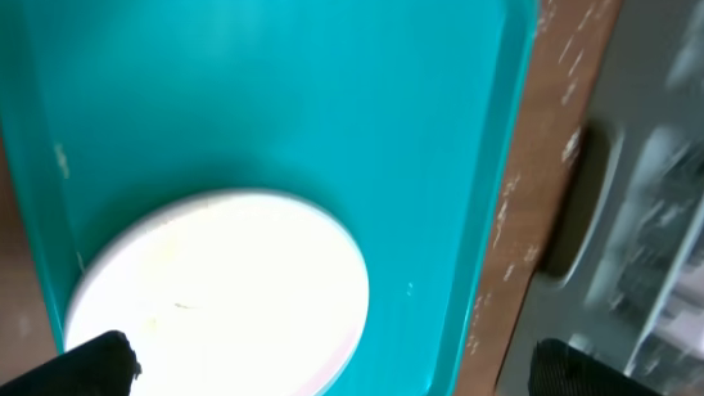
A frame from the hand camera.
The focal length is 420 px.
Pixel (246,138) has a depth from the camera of 0.237 m.
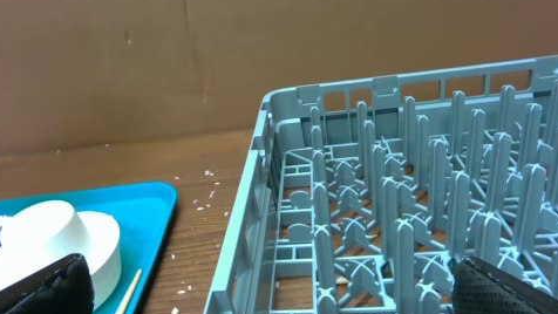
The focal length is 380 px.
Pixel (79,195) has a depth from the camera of 0.494 m.
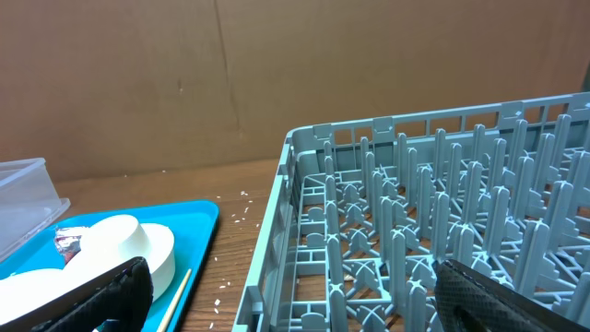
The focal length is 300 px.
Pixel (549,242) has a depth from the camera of 0.294 m.
